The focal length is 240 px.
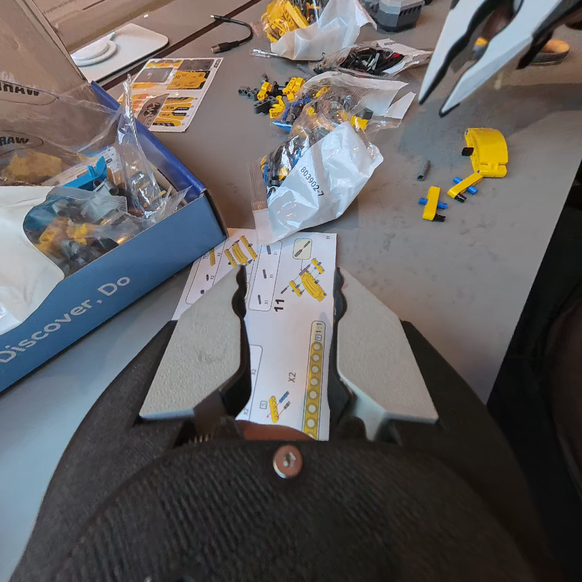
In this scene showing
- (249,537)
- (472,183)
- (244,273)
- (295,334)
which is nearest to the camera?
(249,537)

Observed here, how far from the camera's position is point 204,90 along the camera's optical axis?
0.349m

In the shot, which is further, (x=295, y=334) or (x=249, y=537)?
(x=295, y=334)

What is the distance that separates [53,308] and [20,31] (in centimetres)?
28.4

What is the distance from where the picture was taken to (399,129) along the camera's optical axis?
284 mm

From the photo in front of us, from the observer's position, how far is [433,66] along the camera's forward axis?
0.216 metres

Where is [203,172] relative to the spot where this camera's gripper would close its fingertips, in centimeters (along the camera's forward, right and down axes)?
(12.3, -9.8, -11.8)

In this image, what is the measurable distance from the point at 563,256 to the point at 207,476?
0.441 meters

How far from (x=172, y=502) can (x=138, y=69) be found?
22.45 inches

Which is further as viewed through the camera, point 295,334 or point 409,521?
point 295,334

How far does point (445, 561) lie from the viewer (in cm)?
3.8

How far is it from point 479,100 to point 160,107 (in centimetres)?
41.2

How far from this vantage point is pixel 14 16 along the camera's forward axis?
22.7 cm

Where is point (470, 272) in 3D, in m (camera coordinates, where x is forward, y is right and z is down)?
(0.200, 0.147, -0.015)

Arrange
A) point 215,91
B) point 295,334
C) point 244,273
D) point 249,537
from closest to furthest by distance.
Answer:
point 249,537, point 244,273, point 295,334, point 215,91

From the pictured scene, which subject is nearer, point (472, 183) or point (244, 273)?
point (244, 273)

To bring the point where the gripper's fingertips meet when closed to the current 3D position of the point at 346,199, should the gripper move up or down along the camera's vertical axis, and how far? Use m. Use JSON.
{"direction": "up", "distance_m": 0.062}

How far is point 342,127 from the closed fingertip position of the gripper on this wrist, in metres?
0.122

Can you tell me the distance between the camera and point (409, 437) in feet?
0.188

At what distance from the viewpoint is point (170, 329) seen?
0.088m

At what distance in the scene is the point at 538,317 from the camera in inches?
10.87

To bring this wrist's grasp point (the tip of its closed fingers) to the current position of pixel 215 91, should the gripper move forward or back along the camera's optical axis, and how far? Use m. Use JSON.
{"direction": "forward", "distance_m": 0.194}

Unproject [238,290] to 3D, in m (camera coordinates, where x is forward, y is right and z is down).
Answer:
(0.108, -0.024, 0.000)

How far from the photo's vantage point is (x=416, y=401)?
0.065 m

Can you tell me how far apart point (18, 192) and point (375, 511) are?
17.1 centimetres

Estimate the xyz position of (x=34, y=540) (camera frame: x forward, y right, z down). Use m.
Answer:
(0.043, -0.045, 0.044)

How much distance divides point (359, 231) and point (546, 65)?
374mm
